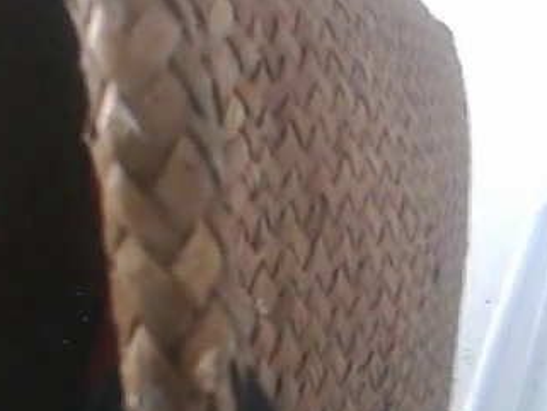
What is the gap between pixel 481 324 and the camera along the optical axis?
0.435 meters

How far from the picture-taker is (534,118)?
52.3 centimetres

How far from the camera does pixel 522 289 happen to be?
44.4cm

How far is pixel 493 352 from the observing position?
423 mm

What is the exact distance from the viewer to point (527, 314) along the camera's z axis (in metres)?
0.434
